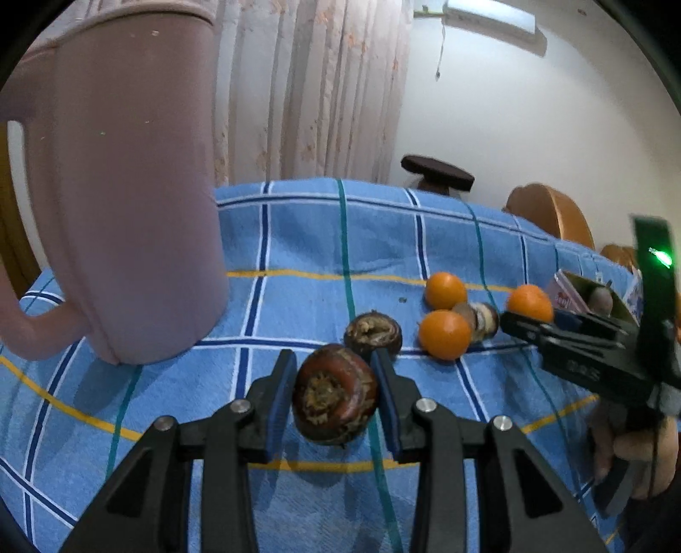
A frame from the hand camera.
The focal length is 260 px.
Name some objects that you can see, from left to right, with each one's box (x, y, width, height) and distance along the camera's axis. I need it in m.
dark brown stool: [401, 154, 74, 42], 1.691 m
orange tangerine: [418, 310, 54, 51], 0.165 m
orange tangerine: [424, 272, 43, 38], 0.203 m

